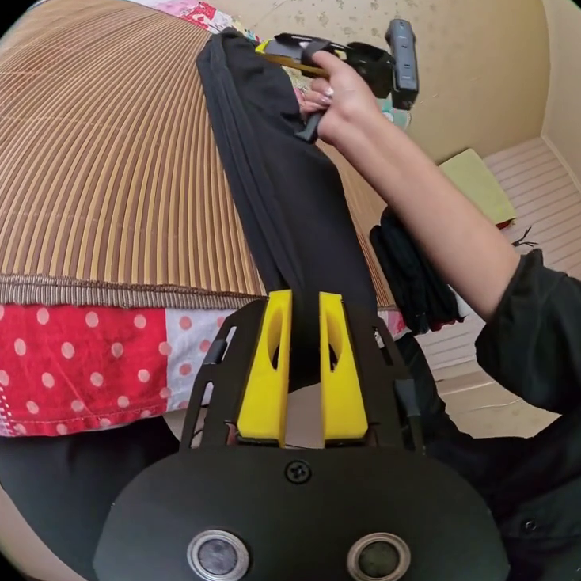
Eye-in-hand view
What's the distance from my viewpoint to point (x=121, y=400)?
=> 118 millimetres from the camera.
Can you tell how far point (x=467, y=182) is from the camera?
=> The camera is 1922 millimetres from point (x=467, y=182).
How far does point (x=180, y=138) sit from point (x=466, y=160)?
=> About 3114 millimetres.
